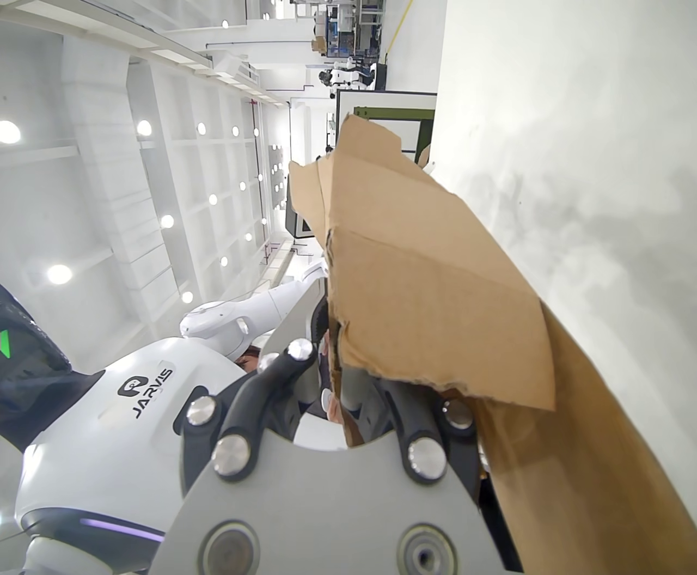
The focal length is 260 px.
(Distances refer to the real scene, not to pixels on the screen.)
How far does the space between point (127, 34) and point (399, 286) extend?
229.95 inches

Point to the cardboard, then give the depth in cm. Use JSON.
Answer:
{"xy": [425, 283], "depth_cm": 8.9}

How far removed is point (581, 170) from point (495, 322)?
0.714 feet

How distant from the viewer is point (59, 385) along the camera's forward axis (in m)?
0.35

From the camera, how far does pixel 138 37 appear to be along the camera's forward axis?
3.53m

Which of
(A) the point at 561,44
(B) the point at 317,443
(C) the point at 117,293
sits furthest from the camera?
(C) the point at 117,293

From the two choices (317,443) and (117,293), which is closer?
(317,443)

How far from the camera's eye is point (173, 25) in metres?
4.17

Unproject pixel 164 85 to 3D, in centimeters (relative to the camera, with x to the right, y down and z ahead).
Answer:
(-323.1, -354.6, 449.6)

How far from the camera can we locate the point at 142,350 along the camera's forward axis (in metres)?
0.41

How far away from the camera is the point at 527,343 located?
0.09 meters

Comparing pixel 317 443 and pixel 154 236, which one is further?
pixel 154 236

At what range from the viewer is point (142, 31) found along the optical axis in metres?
3.52

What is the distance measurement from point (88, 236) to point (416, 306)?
547.8cm

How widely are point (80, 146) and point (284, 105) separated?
496.4 centimetres

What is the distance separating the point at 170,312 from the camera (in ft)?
16.17

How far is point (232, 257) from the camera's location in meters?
6.80

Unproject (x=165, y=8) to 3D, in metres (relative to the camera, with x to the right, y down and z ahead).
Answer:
(-2.964, -4.621, 3.942)
